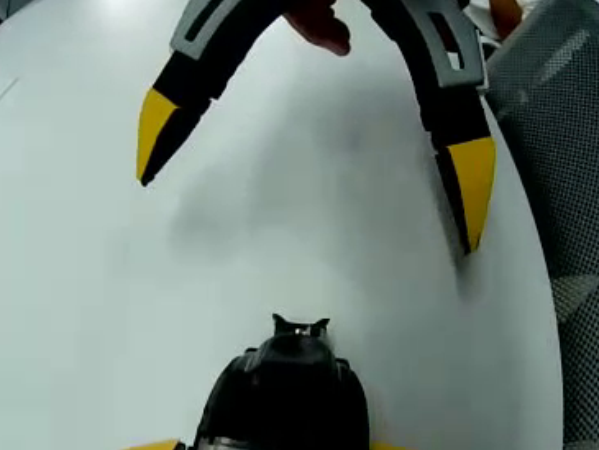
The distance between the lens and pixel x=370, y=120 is 26.4 centimetres.
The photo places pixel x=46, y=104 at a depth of 30.4 centimetres.
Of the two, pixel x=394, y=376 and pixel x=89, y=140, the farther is pixel x=89, y=140.
